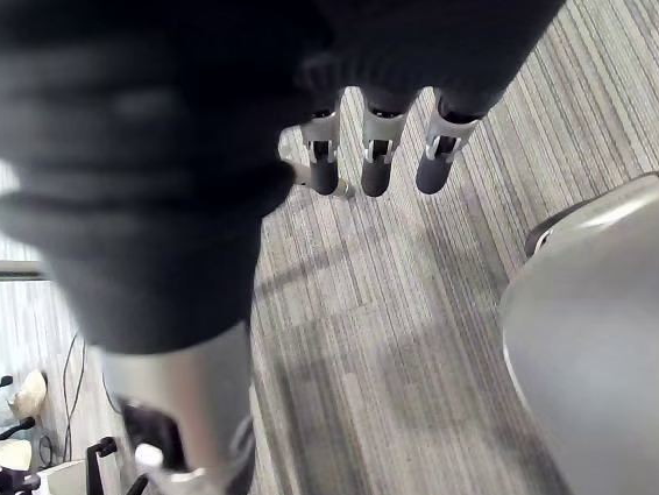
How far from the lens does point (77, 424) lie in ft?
4.050

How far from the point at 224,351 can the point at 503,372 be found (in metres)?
0.609

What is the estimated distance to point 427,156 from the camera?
7.14 inches

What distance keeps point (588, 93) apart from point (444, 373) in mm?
482

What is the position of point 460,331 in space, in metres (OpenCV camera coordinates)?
(0.223, 0.144, 0.605)

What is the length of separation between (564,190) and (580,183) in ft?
0.070

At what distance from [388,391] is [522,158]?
0.467 meters

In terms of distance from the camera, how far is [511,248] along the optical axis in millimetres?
566

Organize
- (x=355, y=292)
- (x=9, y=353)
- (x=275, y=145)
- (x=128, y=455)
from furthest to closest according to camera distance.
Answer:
(x=9, y=353)
(x=128, y=455)
(x=355, y=292)
(x=275, y=145)

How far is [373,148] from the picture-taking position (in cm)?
15.9

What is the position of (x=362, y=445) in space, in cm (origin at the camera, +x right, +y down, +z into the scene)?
(6.6, 39.6, 69.7)

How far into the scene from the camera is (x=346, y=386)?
28.20 inches

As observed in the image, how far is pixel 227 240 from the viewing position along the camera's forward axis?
62mm

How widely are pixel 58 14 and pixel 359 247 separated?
26.44 inches

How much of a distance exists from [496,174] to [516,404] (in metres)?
0.368

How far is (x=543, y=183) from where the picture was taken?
21.40 inches

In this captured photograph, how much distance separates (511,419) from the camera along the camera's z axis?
0.563 meters

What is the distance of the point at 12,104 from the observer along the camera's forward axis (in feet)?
0.144

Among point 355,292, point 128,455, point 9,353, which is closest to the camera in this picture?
point 355,292

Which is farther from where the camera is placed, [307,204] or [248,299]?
[307,204]

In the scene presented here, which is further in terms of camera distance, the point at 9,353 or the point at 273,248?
the point at 9,353

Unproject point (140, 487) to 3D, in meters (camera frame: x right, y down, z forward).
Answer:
(-0.543, 0.689, 0.978)

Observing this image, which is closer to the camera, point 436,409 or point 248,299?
point 248,299
